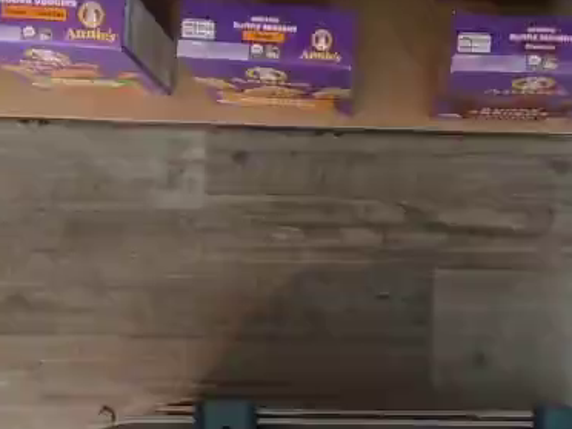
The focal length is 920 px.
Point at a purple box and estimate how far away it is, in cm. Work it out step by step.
Position in the image: (269, 53)
Edges: (179, 45), (352, 59)
Size in pixels = sqrt((352 - 179)^2 + (59 - 45)^2) = 174 px
Actual size: about 13.7 cm
Distance from the camera = focal length * actual size / size in pixels = 920 * 13.7 / 174 = 72.4 cm
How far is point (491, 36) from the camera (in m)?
0.720
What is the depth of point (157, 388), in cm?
100.8
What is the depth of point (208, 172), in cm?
100.3
